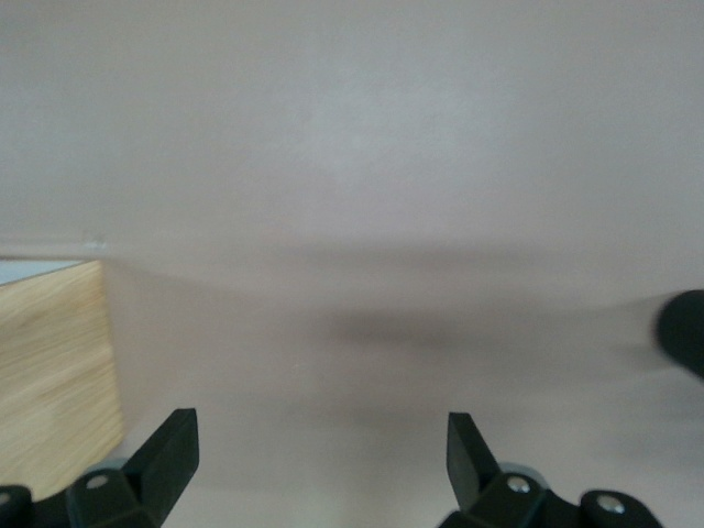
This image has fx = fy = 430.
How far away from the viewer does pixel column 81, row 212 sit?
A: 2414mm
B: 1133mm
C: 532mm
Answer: C
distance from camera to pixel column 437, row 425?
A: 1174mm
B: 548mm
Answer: B
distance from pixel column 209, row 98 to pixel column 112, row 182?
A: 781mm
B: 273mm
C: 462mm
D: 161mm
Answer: D
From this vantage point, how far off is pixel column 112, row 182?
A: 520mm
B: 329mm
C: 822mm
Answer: A
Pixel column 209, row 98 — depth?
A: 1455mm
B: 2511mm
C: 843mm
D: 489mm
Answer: D
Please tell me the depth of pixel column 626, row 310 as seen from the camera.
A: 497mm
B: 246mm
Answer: A
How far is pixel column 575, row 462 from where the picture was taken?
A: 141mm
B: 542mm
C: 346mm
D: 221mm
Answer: B
